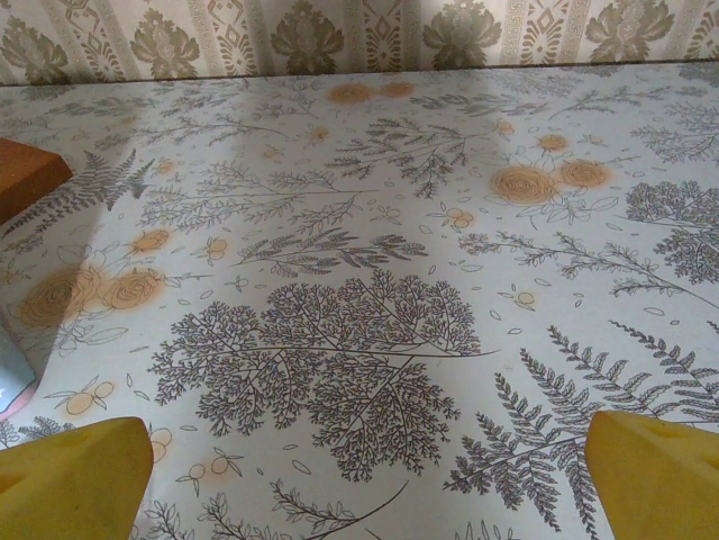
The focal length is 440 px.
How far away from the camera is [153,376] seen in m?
0.205

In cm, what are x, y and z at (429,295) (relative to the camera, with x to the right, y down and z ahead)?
(3.4, 1.3, 22.6)

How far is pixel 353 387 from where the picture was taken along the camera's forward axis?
0.637 feet

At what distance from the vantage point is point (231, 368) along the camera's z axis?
0.205m

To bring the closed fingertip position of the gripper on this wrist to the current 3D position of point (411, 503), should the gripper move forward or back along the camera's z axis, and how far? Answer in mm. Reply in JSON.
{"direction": "forward", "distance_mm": 67}

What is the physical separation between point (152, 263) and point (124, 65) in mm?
299

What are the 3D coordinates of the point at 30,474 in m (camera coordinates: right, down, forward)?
(-0.053, 0.032, 0.069)

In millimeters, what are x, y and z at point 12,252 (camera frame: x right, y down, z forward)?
(-221, -11, 273)

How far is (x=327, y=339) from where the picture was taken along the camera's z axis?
212mm

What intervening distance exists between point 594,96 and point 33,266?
42.0 cm

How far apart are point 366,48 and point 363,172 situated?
0.177m

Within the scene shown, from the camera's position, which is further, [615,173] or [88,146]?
[88,146]

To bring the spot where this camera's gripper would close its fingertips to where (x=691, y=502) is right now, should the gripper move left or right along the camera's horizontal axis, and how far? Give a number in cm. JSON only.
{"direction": "right", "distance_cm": 4.9}

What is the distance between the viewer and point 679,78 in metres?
0.359

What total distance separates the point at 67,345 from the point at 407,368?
0.172m

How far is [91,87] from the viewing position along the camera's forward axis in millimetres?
435

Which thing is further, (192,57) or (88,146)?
(192,57)

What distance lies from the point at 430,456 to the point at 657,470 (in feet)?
0.356

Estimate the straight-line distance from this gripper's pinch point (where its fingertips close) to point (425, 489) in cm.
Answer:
8.7

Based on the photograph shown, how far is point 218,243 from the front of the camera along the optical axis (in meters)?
0.264

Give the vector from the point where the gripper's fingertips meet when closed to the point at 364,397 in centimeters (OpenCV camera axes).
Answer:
(0.0, 2.0, 9.7)

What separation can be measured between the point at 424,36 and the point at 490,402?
343 millimetres

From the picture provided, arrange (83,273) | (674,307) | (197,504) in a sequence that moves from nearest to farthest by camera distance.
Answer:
(197,504) < (674,307) < (83,273)

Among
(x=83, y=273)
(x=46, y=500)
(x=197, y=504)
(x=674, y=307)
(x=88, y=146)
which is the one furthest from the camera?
(x=88, y=146)

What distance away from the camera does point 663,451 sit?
0.234ft

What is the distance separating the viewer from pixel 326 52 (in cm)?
41.5
